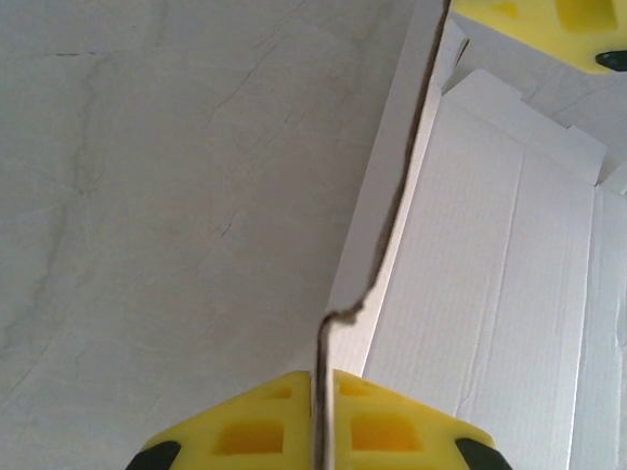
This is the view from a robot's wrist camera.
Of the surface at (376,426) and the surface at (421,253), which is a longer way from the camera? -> The surface at (421,253).
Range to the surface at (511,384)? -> Approximately 25.5 centimeters.
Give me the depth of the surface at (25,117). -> Approximately 19.8 centimeters.
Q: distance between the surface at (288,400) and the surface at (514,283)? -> Approximately 22.7 centimeters.
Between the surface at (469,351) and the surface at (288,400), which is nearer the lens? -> The surface at (288,400).
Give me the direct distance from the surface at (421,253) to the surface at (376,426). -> Approximately 18.3 centimeters.
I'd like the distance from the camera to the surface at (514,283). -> Approximately 26.3 centimeters.
